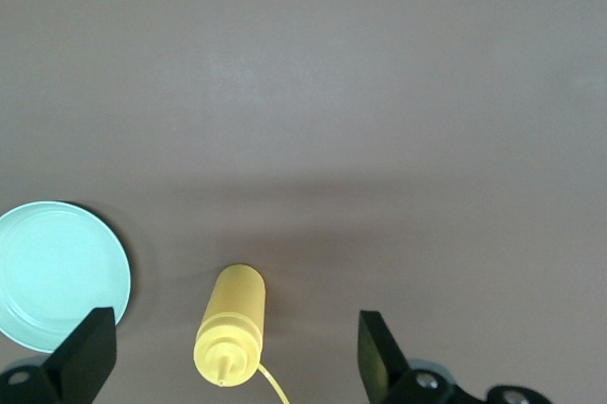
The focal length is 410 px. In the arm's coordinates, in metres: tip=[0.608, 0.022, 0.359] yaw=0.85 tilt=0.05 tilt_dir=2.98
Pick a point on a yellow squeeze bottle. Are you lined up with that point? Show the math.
Yellow squeeze bottle: pixel (228, 345)
Where the gripper would land: (264, 194)
Offset right in the image ~ -0.028 m
Offset up in the image ~ -0.112 m
Image right, in the arm's axes = (cos(yaw), sin(yaw)) = (cos(0.85), sin(0.85)) = (0.660, 0.751)
Image up, in the arm's axes = (-sin(yaw), cos(yaw)) = (-0.751, 0.660)
Move = offset right * image right + offset up * image up = -0.028 * (0.660, 0.751) + (-0.112) * (-0.751, 0.660) = (0.066, -0.095) m
Target = tip + move = (0.608, 0.022) + (0.066, -0.095) = (0.674, -0.073) m
Length of the move = sqrt(0.066**2 + (-0.095)**2) = 0.116 m
Lined up (within 0.02 m)? 0.116 >= 0.02, so no
